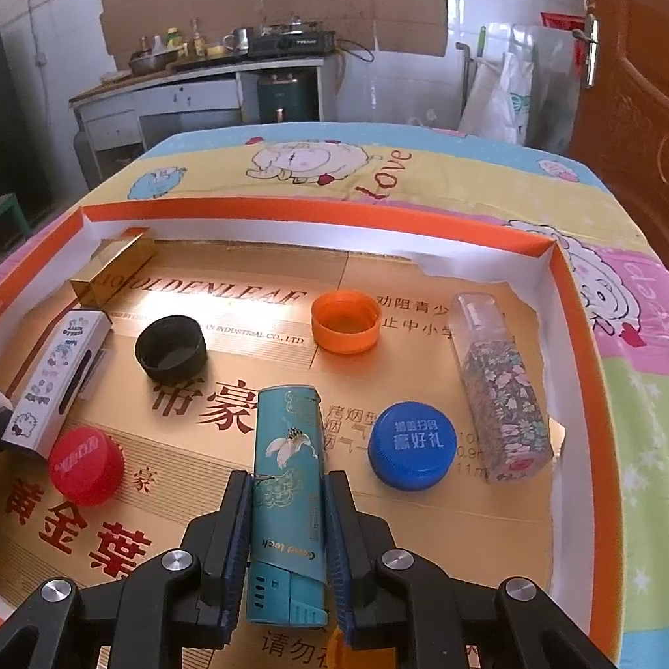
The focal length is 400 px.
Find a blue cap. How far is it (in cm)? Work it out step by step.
Pixel: (412, 449)
Endpoints: (404, 490), (421, 402)
Apparent size = √((421 − 404)² + (490 − 402)²) = 90 px
Real size ≈ 3.0 cm
Depth = focal length × real size / apparent size = 400 × 3.0 / 90 = 13.3 cm
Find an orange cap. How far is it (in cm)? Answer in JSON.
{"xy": [347, 319], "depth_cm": 17.6}
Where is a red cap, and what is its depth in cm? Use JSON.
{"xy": [86, 463], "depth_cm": 13.2}
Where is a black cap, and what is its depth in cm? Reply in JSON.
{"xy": [169, 348], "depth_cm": 17.1}
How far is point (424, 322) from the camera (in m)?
0.18
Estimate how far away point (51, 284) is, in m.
0.22
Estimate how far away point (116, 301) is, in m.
0.21
